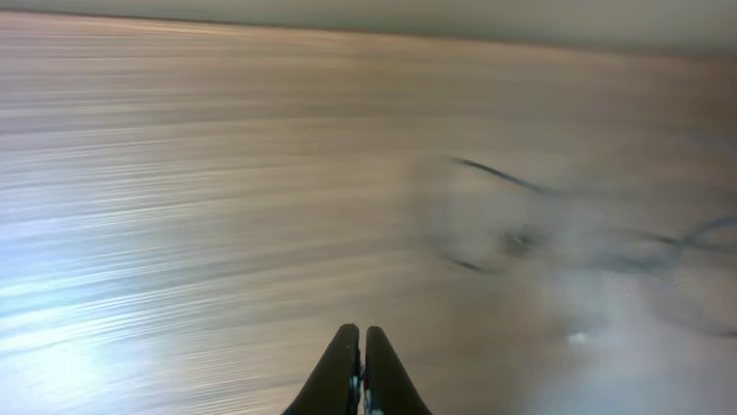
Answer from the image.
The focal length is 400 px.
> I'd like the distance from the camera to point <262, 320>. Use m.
0.329 m
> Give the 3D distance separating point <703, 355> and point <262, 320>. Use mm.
480 mm
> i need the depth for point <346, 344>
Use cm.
8.1 cm
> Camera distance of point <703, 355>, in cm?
44.4 cm
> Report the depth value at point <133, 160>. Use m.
0.330 m
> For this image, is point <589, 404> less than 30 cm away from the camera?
no
